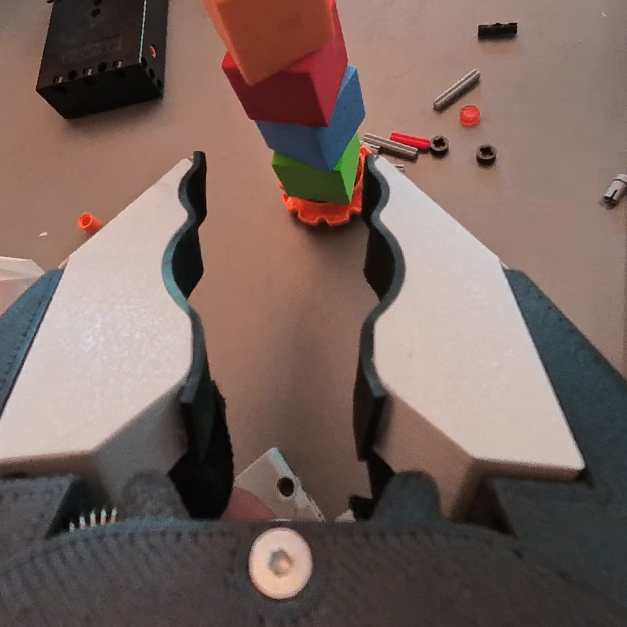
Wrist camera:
From the viewpoint of this photo, the orange toothed wheel at (318,208) is 7 in away.
Point (411,170) is at a depth of 8 in.
Between point (534,376) and the black perforated brick at (107,35), the one closer to the camera is point (534,376).
